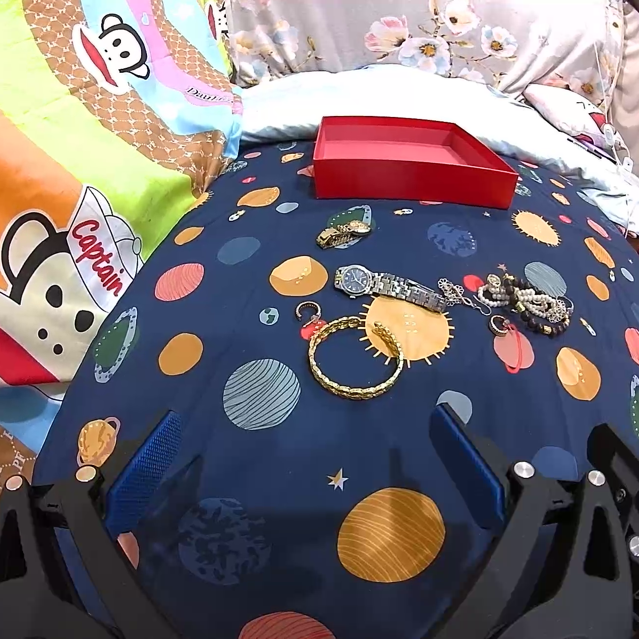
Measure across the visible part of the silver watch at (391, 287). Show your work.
Real size ≈ 8.1 cm
Endpoints: (334, 278), (441, 295)
Apparent size = sqrt((441 - 334)^2 + (295 - 278)^2) = 108 px
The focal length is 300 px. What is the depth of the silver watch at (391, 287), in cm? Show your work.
Depth = focal length * real size / apparent size = 300 * 8.1 / 108 = 22.5 cm
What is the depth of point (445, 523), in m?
0.115
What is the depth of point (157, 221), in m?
0.307
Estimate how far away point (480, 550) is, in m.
0.100
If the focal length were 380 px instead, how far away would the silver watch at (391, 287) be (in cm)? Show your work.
Depth = focal length * real size / apparent size = 380 * 8.1 / 108 = 28.5 cm
